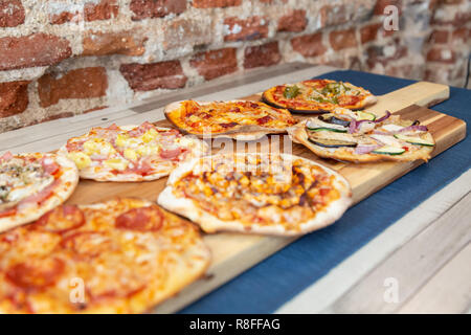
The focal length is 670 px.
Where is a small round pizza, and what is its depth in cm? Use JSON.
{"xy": [256, 193], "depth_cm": 67.1}
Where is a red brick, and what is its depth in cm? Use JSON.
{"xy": [72, 85], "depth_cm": 96.4}
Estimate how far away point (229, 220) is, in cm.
62.8
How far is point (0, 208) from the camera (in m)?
0.642
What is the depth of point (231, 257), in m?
0.600
